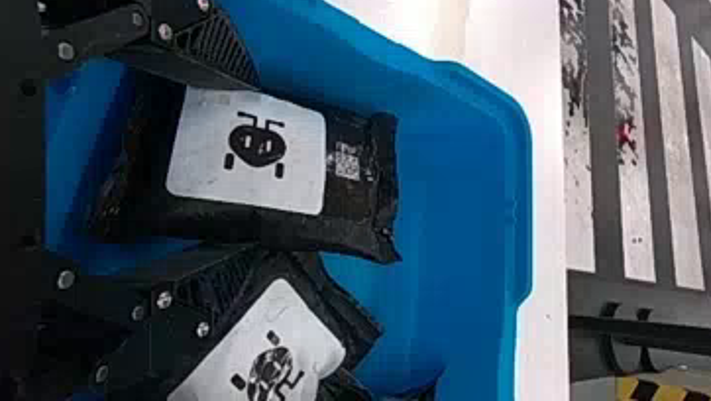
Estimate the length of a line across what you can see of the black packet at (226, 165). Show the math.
True size ≈ 12.9 cm
Edges: (117, 157), (395, 179)
Apparent size = √((395 - 117)² + (179 - 157)²) = 279 px
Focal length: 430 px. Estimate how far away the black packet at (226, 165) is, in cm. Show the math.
Depth = focal length × true size / apparent size = 430 × 12.9 / 279 = 19.9 cm
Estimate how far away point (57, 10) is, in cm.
11.7
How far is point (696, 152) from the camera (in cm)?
342.6
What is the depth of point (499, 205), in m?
0.26
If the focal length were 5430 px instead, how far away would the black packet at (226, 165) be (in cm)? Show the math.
Depth = focal length × true size / apparent size = 5430 × 12.9 / 279 = 251.1 cm
